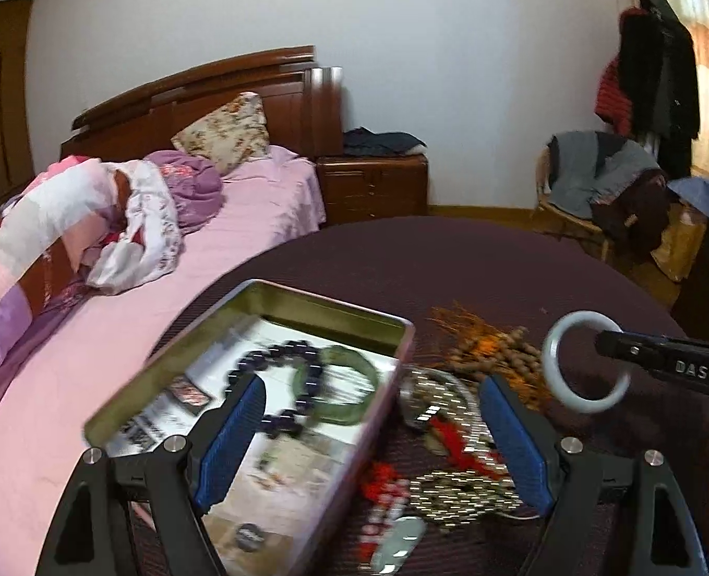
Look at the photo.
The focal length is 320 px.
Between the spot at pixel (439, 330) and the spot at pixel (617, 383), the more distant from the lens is the spot at pixel (439, 330).
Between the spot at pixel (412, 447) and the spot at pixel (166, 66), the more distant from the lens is the spot at pixel (166, 66).
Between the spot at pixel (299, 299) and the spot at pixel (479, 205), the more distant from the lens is the spot at pixel (479, 205).
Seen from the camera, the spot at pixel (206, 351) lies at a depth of 9.5 inches.
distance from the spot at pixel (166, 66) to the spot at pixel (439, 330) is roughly 85.1 inches
